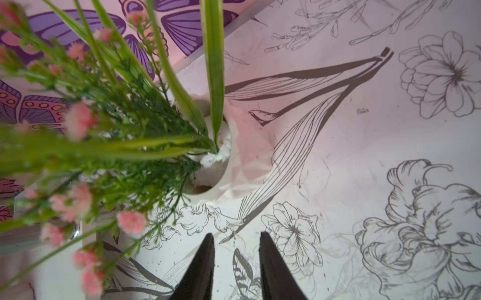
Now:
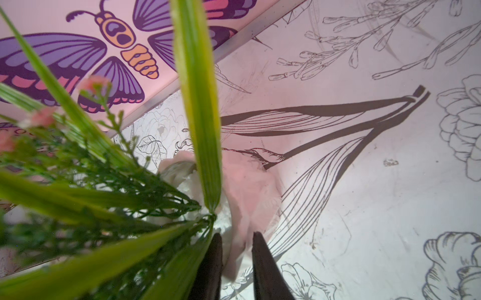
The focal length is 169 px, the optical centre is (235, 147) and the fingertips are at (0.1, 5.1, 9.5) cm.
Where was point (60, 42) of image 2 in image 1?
[88, 18]
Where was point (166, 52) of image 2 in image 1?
[176, 33]
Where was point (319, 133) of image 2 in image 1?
[306, 93]
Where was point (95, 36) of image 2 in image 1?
[116, 14]
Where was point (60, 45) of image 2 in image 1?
[87, 21]
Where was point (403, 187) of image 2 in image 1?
[372, 129]
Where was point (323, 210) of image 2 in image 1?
[308, 155]
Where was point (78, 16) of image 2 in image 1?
out of view
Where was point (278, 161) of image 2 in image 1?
[271, 119]
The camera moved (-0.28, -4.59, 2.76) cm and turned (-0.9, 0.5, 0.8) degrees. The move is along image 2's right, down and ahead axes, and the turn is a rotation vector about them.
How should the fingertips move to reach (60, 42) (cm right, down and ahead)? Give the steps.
Same point in image 1: (88, 18)
Lens distortion: small, but non-square pixels can throw off triangulation
Estimated depth ≈ 17.6 cm
Right of the camera ≈ -18.3 cm
Down from the camera ≈ -10.2 cm
From the fingertips = (right, down, depth) − fingertips = (-18.3, -10.2, 17.6) − (0.1, 5.1, 9.5) = (-18.4, -15.3, 8.1) cm
Would the fingertips close on that exact spot? no
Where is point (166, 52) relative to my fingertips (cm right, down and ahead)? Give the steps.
Same point in image 1: (176, 33)
Lens distortion: small, but non-square pixels can throw off triangulation
Estimated depth ≈ 21.7 cm
Right of the camera ≈ -8.9 cm
Down from the camera ≈ -11.4 cm
From the fingertips = (right, down, depth) − fingertips = (-8.9, -11.4, 21.7) − (0.1, 5.1, 9.5) = (-9.0, -16.5, 12.2) cm
Would the fingertips close on that exact spot? no
